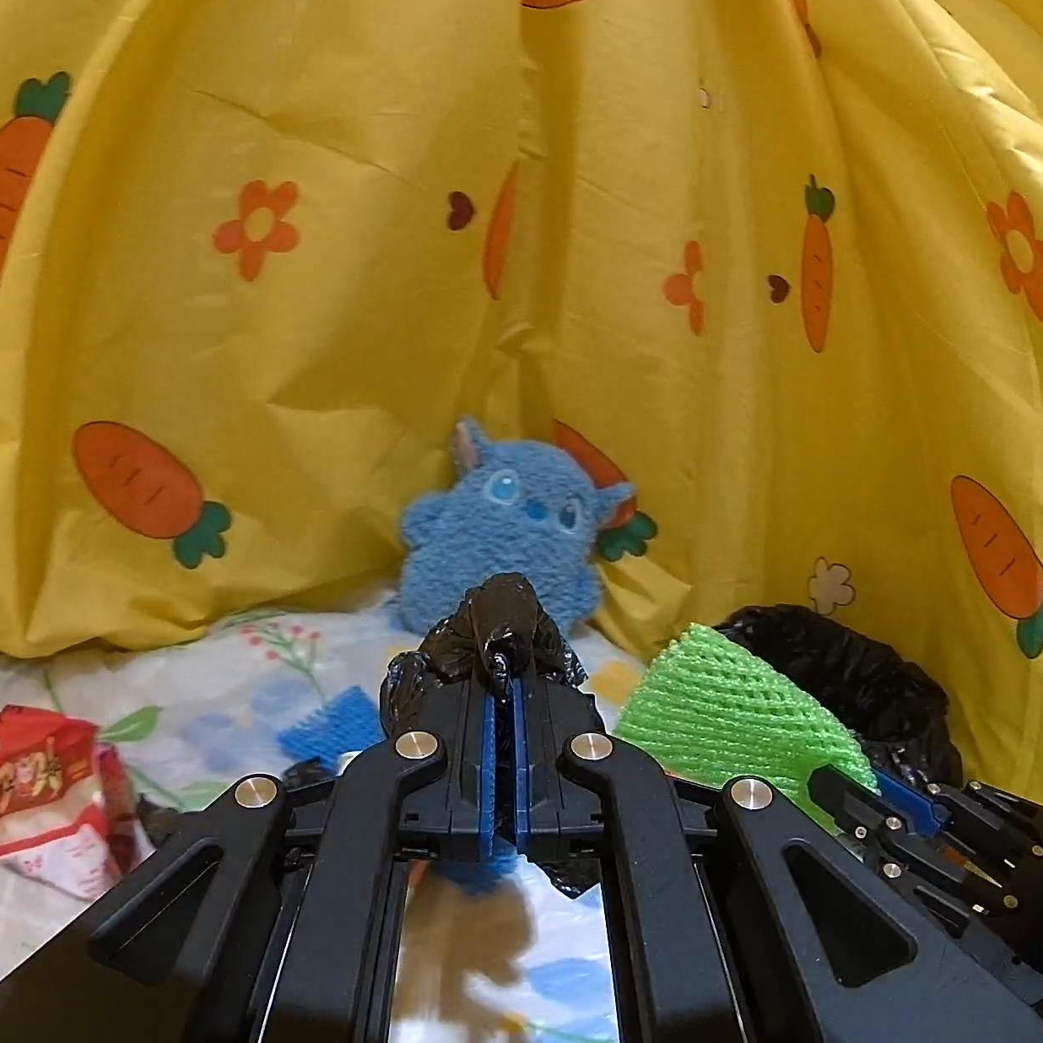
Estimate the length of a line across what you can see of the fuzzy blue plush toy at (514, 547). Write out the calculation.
Real size ≈ 19.4 cm
Opposite edges: (403, 513), (596, 573)
Apparent size = √((596 - 403)² + (573 - 513)²) = 202 px
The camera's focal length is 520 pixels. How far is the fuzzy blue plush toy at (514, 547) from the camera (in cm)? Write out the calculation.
Distance = focal length · real size / apparent size = 520 · 19.4 / 202 = 49.9 cm
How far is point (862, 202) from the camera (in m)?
0.307
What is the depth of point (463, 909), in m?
0.228
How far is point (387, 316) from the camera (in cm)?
36.5
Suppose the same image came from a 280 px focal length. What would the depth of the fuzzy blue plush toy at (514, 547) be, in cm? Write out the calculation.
Distance = focal length · real size / apparent size = 280 · 19.4 / 202 = 26.9 cm
